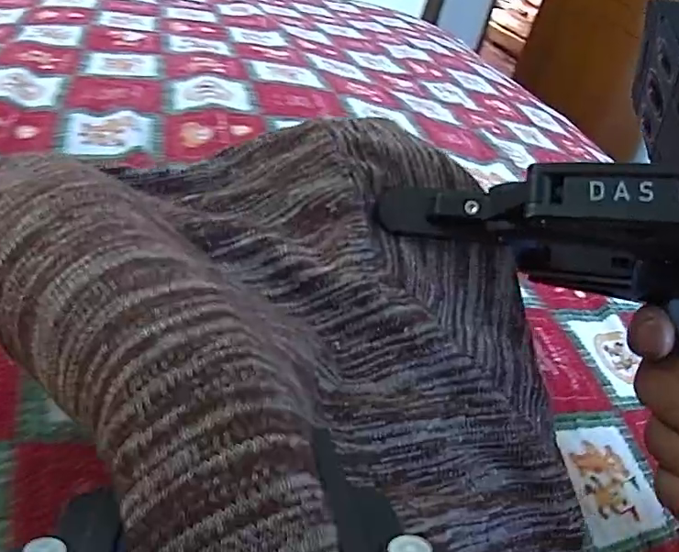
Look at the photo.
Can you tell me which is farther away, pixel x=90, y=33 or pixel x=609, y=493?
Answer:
pixel x=90, y=33
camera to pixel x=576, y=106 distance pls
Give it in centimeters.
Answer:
245.9 centimetres
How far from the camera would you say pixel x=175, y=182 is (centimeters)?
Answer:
18.3 centimetres
